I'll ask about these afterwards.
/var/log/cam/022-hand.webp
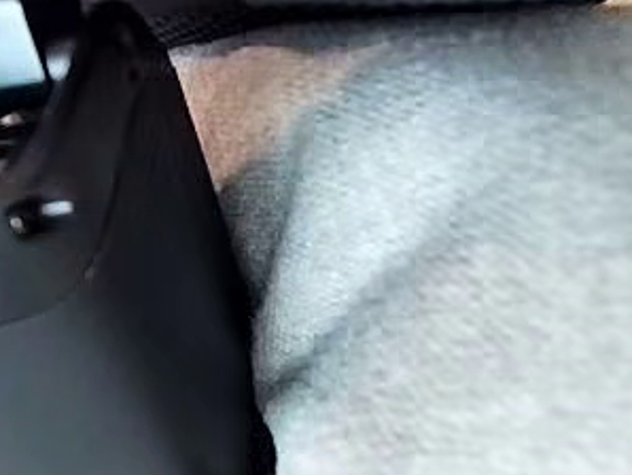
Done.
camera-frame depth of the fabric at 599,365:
6.6 centimeters
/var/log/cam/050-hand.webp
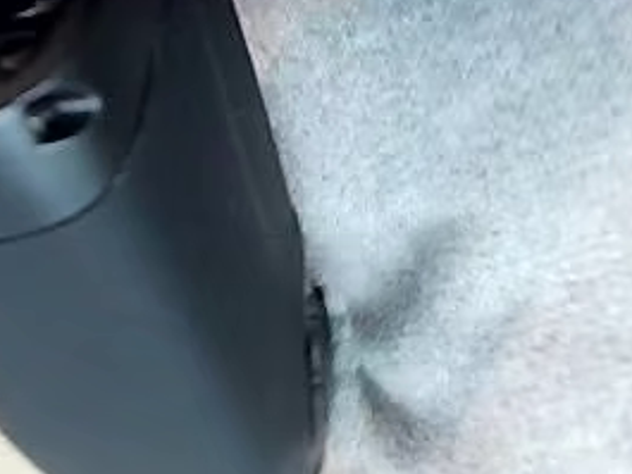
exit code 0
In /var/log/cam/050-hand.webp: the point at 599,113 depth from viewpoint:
8.8 centimeters
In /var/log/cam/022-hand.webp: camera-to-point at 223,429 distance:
7.9 centimeters
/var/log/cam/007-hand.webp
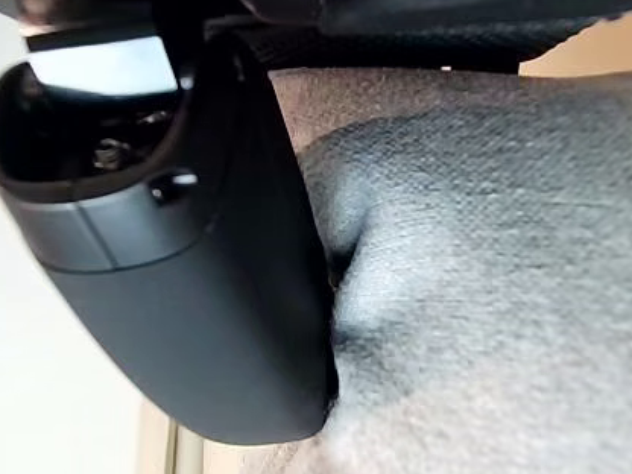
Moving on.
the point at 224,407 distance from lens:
8.0 centimeters
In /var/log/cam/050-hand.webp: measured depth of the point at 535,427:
9.2 centimeters
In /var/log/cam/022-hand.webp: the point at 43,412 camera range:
6.6 centimeters
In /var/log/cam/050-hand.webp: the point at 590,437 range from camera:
9.1 centimeters
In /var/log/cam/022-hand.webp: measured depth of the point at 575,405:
6.6 centimeters
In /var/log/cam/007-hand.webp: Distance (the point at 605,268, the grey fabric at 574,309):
0.9 centimeters
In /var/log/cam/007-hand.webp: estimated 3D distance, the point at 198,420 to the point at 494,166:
6.6 centimeters
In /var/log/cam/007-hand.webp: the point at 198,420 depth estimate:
8.3 centimeters
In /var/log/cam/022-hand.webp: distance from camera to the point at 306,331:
8.0 centimeters
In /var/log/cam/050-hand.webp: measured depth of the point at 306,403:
8.7 centimeters
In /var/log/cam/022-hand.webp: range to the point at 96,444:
7.0 centimeters
